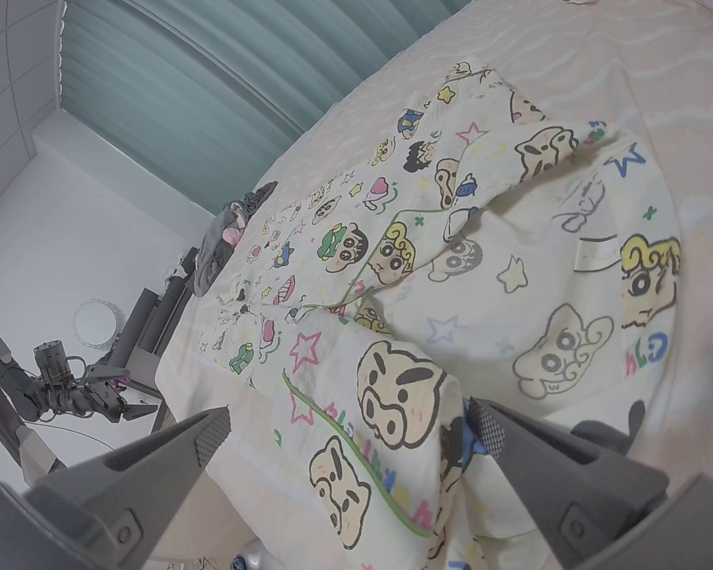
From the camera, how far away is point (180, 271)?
2283 millimetres

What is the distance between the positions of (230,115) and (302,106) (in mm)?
565

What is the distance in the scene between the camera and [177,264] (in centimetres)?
233.0

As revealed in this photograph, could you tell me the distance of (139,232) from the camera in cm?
203.8

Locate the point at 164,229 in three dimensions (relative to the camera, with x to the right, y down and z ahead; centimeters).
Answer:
(-200.1, -58.3, 218.4)

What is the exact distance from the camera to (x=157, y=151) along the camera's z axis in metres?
1.800

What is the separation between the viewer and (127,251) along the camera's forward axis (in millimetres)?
1969

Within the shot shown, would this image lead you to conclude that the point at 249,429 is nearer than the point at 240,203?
Yes

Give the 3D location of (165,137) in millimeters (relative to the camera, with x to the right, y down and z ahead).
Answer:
(-1660, -1307, 1663)

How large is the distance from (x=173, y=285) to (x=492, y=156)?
282.1 centimetres

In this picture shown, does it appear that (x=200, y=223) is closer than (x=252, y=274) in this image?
No

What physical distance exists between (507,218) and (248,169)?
2.259 m

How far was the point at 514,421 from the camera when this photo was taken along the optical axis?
6.8cm

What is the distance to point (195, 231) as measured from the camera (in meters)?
2.415

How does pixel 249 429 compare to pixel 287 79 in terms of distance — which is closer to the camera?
pixel 249 429

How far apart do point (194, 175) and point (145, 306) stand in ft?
4.543

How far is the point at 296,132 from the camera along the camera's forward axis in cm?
157.0

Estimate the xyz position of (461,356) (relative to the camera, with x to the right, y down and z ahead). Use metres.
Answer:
(0.054, 0.036, 0.123)

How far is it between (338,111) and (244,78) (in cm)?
99.4

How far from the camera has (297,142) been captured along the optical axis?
1257 millimetres

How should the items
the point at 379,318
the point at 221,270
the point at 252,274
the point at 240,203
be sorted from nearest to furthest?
the point at 379,318 < the point at 252,274 < the point at 221,270 < the point at 240,203

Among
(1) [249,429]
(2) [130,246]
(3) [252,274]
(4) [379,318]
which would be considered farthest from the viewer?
(2) [130,246]

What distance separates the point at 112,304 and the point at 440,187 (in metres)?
3.038
